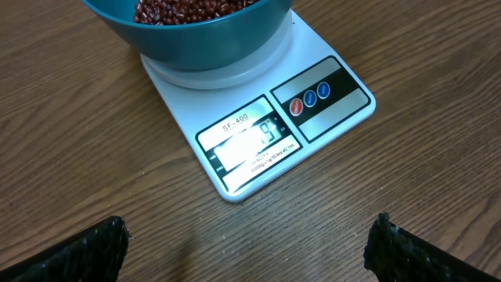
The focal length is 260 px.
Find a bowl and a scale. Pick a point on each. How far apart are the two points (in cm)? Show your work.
Bowl: at (204, 45), depth ≈ 15.9 cm
Scale: at (263, 109), depth ≈ 21.1 cm
Difference in the image plane ≈ 5.1 cm
Depth difference = 21.1 - 15.9 = 5.2 cm
Straight-line distance = √(difference in the image plane² + depth difference²) = √(5.1² + 5.2²) = 7.3 cm
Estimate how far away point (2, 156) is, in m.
0.231
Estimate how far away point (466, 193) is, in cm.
19.5
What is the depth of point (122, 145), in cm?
22.8
